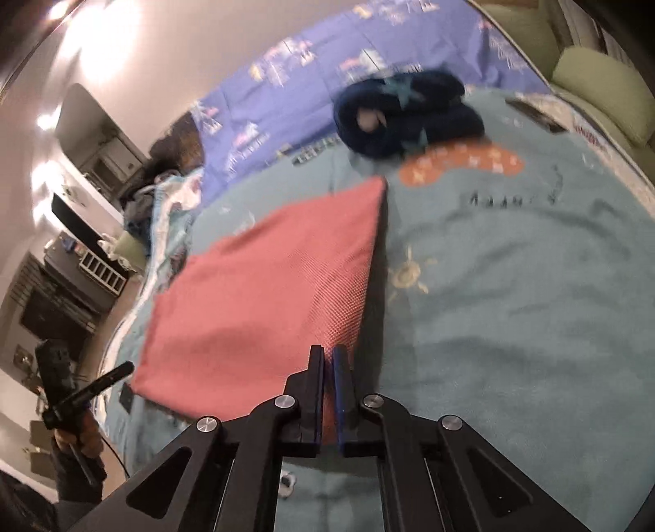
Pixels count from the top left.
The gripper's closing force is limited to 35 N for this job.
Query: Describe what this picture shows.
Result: A black two-fingered gripper holds the edge of a coral cloth over a bed with teal and purple patterned bedding, while a person's hand grips a black device at the left.
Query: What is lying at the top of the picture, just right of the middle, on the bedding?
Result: It is a rolled-up bundle of dark blue fabric with a lighter blue star on it.
Query: Estimate the camera's range to the cloth at 266,295. No need to be exact. Use a full sentence.
Result: The estimated depth of the cloth at 266,295 from the camera is 9 in.
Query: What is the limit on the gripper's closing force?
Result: The closing force is limited to 35 N.
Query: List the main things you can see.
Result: Bed, bedding, coral cloth, rolled dark blue fabric, black gripper, green cushions, person's hand
